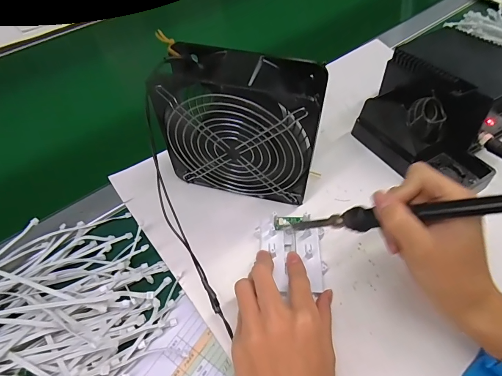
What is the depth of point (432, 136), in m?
0.348
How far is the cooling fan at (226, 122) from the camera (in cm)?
33.9
